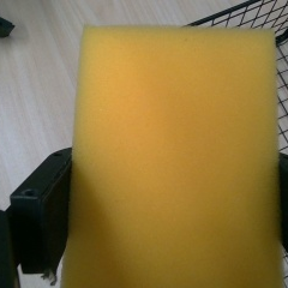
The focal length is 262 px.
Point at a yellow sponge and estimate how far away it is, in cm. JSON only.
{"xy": [175, 156], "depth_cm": 8.2}
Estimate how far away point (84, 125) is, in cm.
8.5
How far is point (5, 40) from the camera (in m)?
0.258
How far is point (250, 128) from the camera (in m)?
0.083
